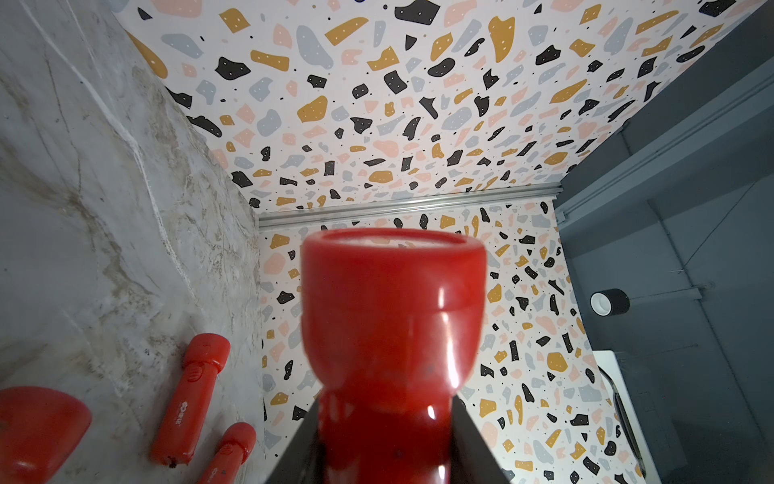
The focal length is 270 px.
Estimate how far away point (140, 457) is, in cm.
24.2
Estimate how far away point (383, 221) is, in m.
0.818
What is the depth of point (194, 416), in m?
0.276
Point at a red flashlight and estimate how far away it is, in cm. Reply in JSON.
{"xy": [208, 350], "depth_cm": 31.9}
